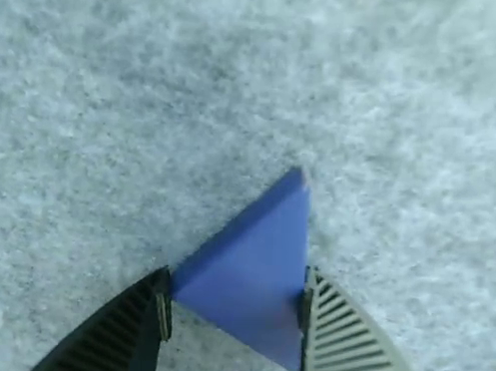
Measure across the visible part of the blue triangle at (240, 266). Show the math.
Real size ~ 2.9 cm
Edge pixels: (183, 262), (304, 271)
Size in the image = sqrt((304 - 183)**2 + (271 - 262)**2) = 121 px
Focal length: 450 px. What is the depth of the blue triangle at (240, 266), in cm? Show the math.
Depth = focal length * real size / size in the image = 450 * 2.9 / 121 = 10.8 cm
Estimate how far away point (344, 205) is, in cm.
9.6
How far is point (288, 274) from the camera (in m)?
0.106
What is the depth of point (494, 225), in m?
0.095
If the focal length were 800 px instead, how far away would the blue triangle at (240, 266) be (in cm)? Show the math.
Depth = focal length * real size / size in the image = 800 * 2.9 / 121 = 19.2 cm
